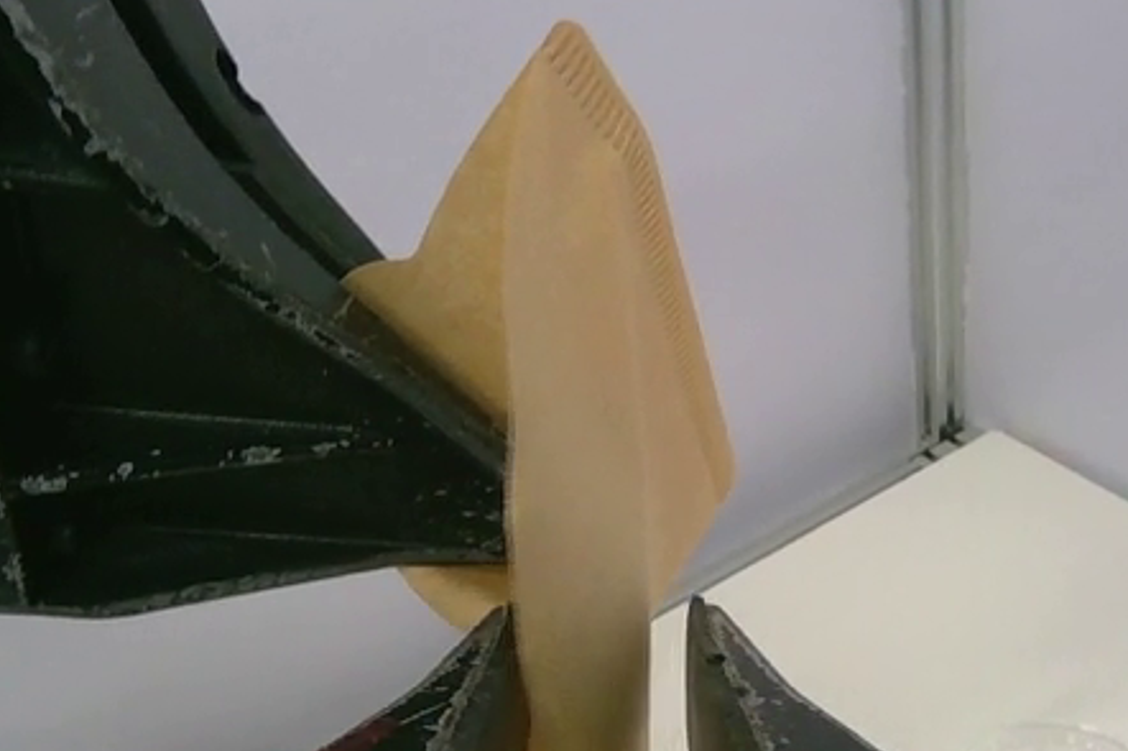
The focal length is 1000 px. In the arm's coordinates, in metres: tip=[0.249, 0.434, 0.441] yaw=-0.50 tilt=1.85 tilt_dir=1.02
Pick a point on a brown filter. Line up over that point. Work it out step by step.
Brown filter: at (544, 292)
Where the gripper would land: (607, 626)
Gap right in the image: about 0.002 m
Gap up in the image: about 0.005 m
Image right, in the arm's axes = (cos(yaw), sin(yaw)) = (cos(-0.50), sin(-0.50)) = (0.878, -0.479)
Image up, in the arm's axes = (-sin(yaw), cos(yaw)) = (0.479, 0.878)
Move = gap right * image right + gap up * image up = 0.002 * (0.878, -0.479) + 0.005 * (0.479, 0.878) = (0.004, 0.003) m
Goal = tip + move = (0.249, 0.434) + (0.004, 0.003) = (0.253, 0.437) m
Length of the move = sqrt(0.004^2 + 0.003^2) = 0.005 m
Lined up already (within 0.02 m)? 0.005 < 0.02, so yes
